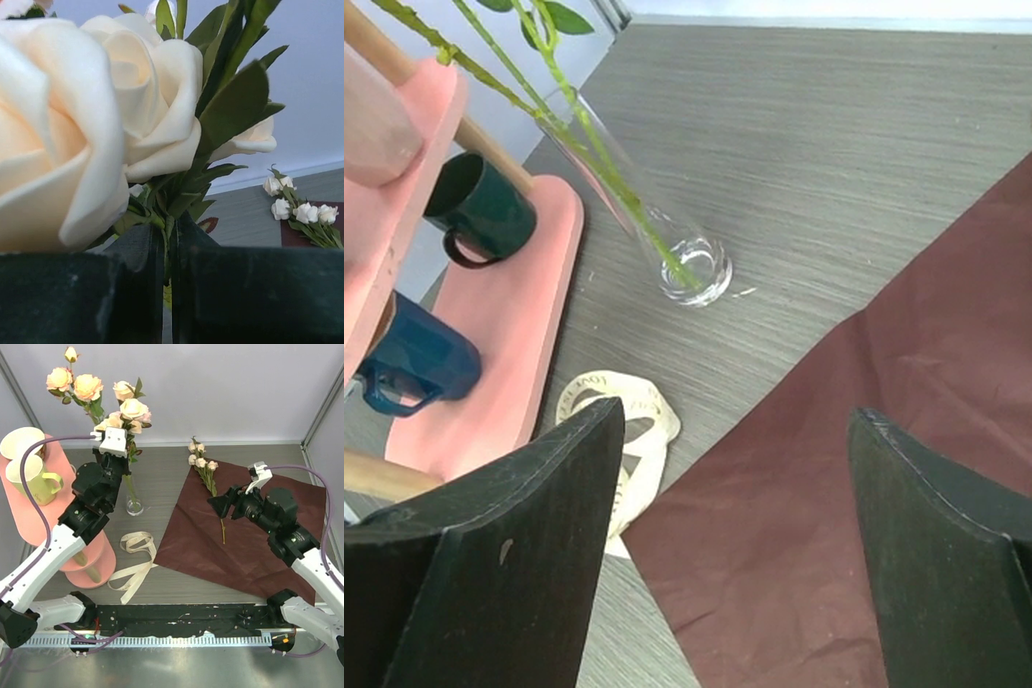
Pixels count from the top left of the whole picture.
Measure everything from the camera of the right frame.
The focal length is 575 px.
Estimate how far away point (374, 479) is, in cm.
45.8
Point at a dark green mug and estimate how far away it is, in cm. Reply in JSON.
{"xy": [485, 205], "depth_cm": 57.0}
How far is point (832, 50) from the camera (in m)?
0.612
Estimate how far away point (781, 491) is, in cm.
41.5
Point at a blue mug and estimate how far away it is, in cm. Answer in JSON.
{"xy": [419, 358], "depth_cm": 49.2}
